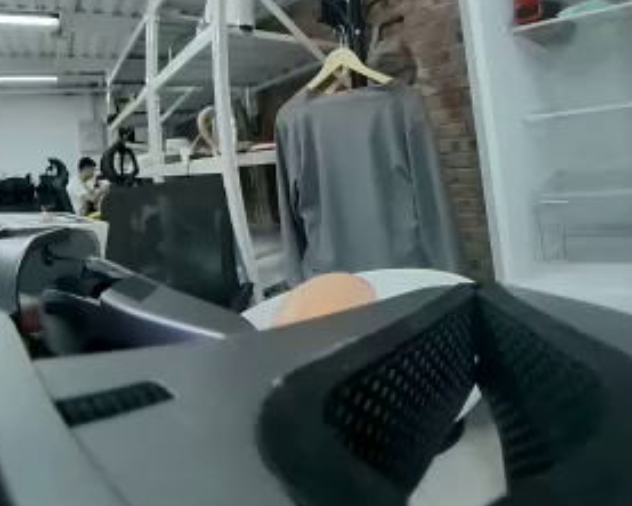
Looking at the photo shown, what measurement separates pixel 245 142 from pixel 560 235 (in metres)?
1.13

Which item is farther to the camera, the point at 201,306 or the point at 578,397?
the point at 201,306

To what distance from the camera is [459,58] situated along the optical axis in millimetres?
1034

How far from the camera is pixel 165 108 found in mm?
2080

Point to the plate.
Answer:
[411, 281]

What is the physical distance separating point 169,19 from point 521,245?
2089 millimetres

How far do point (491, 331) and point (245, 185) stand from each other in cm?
222.7

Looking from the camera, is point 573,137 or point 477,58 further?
point 573,137

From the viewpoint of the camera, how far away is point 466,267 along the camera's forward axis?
81.8 centimetres

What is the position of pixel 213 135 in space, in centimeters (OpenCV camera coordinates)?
(-39.5, -40.2, 131.7)

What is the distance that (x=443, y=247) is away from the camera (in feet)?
2.70

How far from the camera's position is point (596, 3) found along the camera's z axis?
1.222ft

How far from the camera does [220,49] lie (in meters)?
1.04

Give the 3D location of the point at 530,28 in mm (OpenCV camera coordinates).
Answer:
(412, -451, 510)

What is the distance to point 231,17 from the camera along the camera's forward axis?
110.3cm

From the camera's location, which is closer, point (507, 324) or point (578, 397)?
point (578, 397)

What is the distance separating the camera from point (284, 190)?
3.441ft

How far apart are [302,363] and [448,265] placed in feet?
2.66
